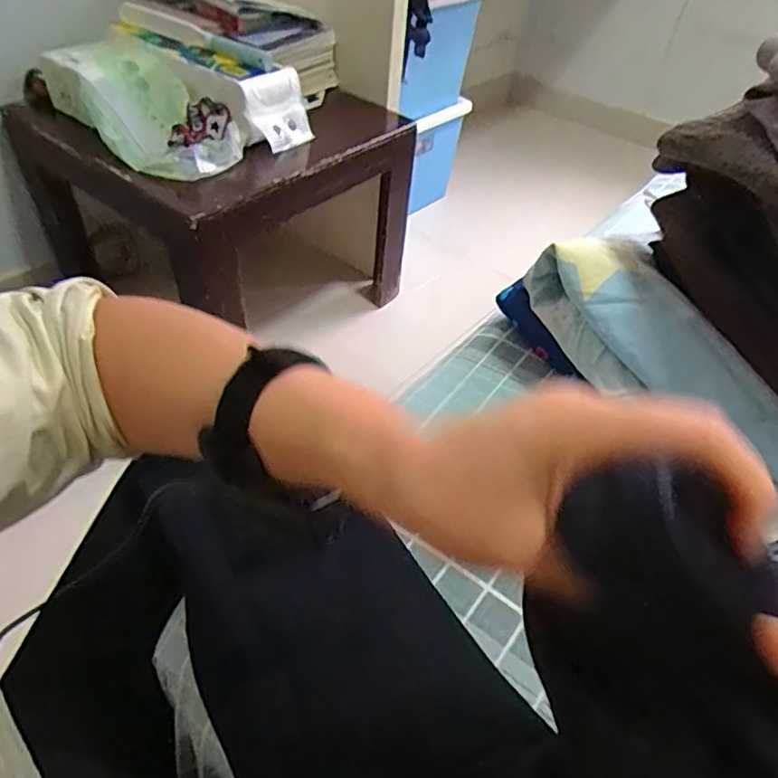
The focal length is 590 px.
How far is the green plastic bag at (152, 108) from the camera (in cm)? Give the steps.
Endpoints: (57, 49), (222, 172)
Real span ≈ 37.0 cm
Apparent span = √((222 − 57)² + (172 − 49)²) = 206 px
Distance = focal length × real span / apparent span = 590 × 37.0 / 206 = 106.0 cm
